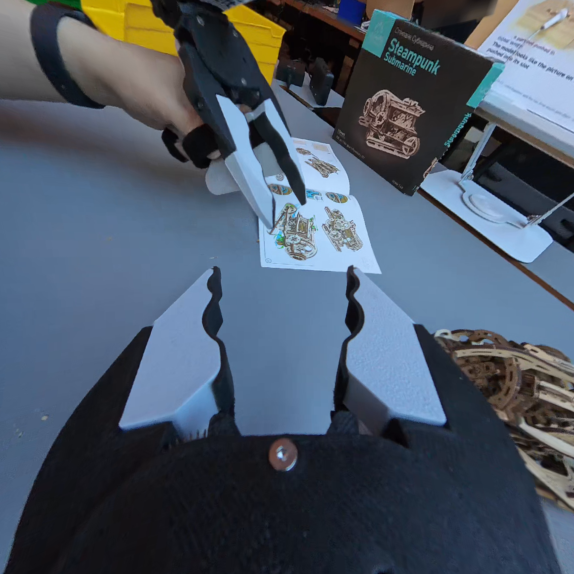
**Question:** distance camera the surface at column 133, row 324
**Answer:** Around 18.3 cm.

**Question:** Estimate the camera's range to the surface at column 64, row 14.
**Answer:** Around 18.8 cm.

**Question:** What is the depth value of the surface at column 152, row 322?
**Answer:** Around 18.8 cm.

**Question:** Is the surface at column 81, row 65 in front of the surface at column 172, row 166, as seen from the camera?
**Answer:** Yes.

